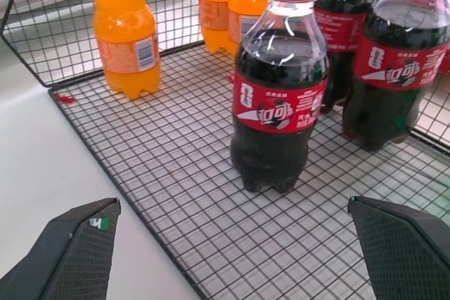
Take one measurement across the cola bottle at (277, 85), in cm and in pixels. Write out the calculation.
Physical span ≈ 6.0 cm
Endpoints: (233, 84), (324, 88)
Apparent span = √((324 - 233)² + (88 - 84)²) = 91 px
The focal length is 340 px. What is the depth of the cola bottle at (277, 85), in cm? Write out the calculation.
Depth = focal length · physical span / apparent span = 340 · 6.0 / 91 = 22.4 cm
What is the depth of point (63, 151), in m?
0.326
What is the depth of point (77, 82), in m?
0.419
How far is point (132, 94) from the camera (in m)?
0.378
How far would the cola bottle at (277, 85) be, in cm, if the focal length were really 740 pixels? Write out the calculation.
Depth = focal length · physical span / apparent span = 740 · 6.0 / 91 = 48.8 cm
